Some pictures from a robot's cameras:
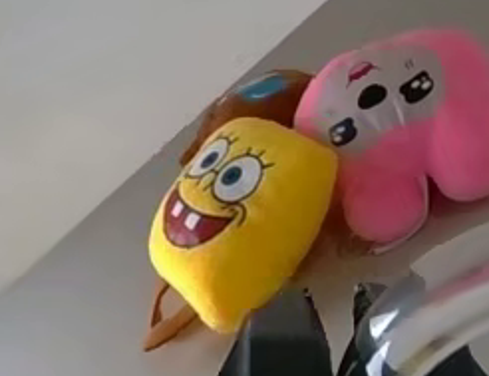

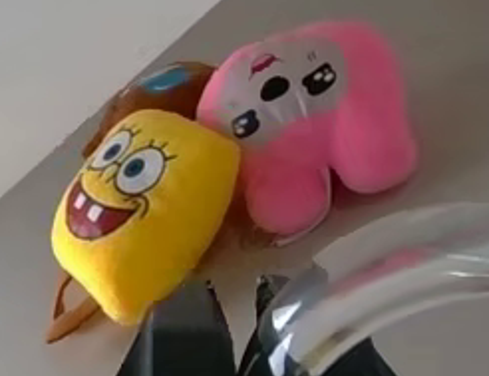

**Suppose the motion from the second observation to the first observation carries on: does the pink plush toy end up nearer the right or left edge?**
right

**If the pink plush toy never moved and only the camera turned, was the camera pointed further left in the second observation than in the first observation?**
no

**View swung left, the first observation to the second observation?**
no

